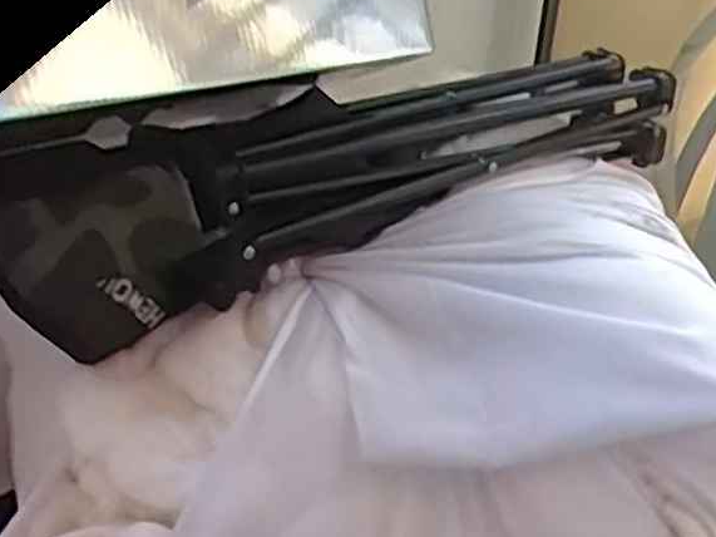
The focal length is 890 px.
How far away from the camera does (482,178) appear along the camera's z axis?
649 mm

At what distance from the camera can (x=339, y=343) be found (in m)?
0.530

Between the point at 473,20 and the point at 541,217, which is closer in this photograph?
the point at 541,217

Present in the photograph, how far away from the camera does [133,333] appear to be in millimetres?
576

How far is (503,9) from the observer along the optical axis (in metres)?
0.988

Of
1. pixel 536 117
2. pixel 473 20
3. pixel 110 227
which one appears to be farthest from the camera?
pixel 473 20

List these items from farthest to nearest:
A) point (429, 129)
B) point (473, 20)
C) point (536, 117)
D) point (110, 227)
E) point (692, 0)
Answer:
1. point (692, 0)
2. point (473, 20)
3. point (536, 117)
4. point (429, 129)
5. point (110, 227)

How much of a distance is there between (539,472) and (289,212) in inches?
8.87

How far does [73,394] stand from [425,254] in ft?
0.792

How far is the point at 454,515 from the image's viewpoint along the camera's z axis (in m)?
0.530

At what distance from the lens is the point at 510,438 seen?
535mm

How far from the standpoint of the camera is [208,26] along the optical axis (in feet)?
4.169

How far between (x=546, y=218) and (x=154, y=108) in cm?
26.6

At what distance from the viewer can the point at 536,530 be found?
54.1 cm

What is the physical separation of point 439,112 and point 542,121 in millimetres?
142

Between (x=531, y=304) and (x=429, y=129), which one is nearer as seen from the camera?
(x=531, y=304)

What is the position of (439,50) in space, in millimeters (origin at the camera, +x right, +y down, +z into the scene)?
(89, -236, 968)

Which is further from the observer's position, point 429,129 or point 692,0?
point 692,0

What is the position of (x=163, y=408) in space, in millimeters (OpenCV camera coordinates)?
(-111, 80, 516)

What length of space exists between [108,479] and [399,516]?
16.9 centimetres

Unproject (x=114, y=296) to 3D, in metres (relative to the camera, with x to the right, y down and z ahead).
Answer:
(-0.138, 0.016, 0.516)

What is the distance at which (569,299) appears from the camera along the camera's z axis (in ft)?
1.796

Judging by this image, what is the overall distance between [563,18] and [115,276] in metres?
0.679
